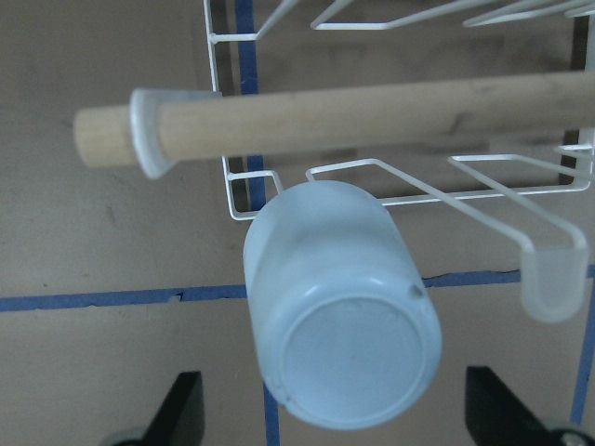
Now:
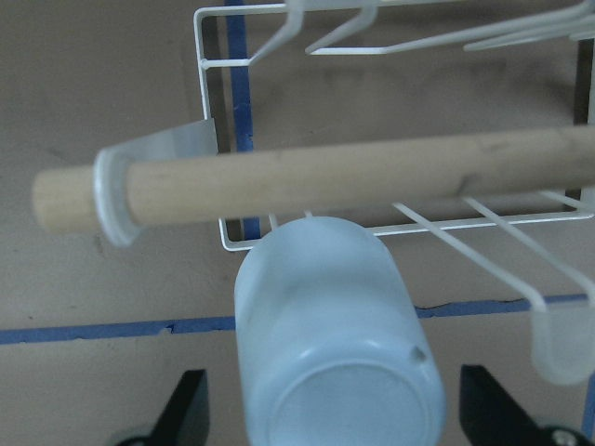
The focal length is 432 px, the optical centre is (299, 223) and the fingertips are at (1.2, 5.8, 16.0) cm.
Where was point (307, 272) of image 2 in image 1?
[313, 224]
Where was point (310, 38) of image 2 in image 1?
[315, 13]
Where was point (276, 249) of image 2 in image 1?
[284, 206]
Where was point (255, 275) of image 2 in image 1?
[264, 230]
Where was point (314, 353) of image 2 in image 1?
[321, 289]
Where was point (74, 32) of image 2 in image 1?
[89, 7]
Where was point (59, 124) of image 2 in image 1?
[74, 97]
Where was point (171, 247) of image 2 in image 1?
[181, 217]
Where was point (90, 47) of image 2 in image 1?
[104, 22]
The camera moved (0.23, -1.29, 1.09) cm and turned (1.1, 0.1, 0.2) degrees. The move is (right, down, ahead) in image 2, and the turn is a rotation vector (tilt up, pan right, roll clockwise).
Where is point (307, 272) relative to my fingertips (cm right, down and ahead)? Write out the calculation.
In image 1: (313, 224)
Lens distortion: small
Without the rotation = (313, 224) rotated by (-1.1, -0.1, -0.2) degrees = (312, 232)
Disparity in y = 232 - 272 = -40 px
Pixels from centre = 232 - 223 = 9 px
Depth = (focal length * move down - pixels from centre * move ahead) / disparity = (432 * (-1.29) - 9 * 1.09) / (-40) = (-557.28 - 9.81) / (-40) = -567.09 / (-40) = 14.2 cm
Right of the camera = (x - centre x) * depth / focal length = (307 - 299) * 14.2 / 432 = 0.3 cm
Down from the camera = (y - centre y) * depth / focal length = (272 - 223) * 14.2 / 432 = 1.6 cm
From the fingertips = (right, down, depth) - fingertips = (0.3, 1.6, 14.2) - (1.2, 5.8, 16.0) = (-0.9, -4.2, -1.8) cm
Is that point where the fingertips would close? no
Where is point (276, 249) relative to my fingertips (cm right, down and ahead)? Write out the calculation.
In image 1: (284, 206)
Lens distortion: small
Without the rotation = (284, 206) rotated by (-1.1, -0.1, -0.2) degrees = (283, 214)
Disparity in y = 214 - 249 = -35 px
Pixels from centre = 214 - 223 = -9 px
Depth = (focal length * move down - pixels from centre * move ahead) / disparity = (432 * (-1.29) - (-9) * 1.09) / (-35) = (-557.28 - (-9.81)) / (-35) = -547.47 / (-35) = 15.6 cm
Right of the camera = (x - centre x) * depth / focal length = (276 - 299) * 15.6 / 432 = -0.8 cm
Down from the camera = (y - centre y) * depth / focal length = (249 - 223) * 15.6 / 432 = 0.9 cm
From the fingertips = (right, down, depth) - fingertips = (-0.8, 0.9, 15.6) - (1.2, 5.8, 16.0) = (-2.0, -4.9, -0.4) cm
Is that point where the fingertips would close? no
